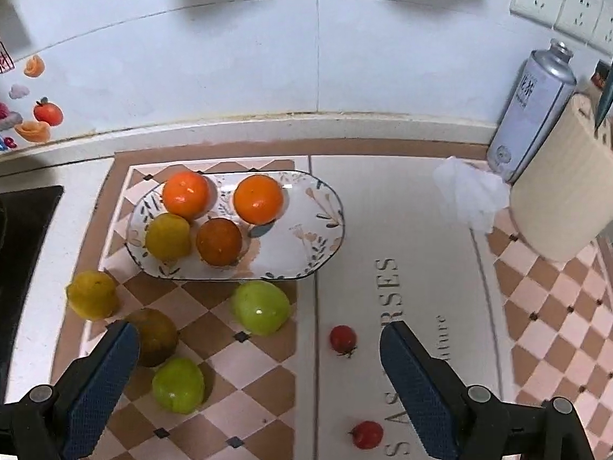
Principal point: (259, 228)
Tell me the x, y and z of the yellow lemon as seen from the camera, in centimetres, with x right, y down, z forward. (-19.1, 7.1, 34.7)
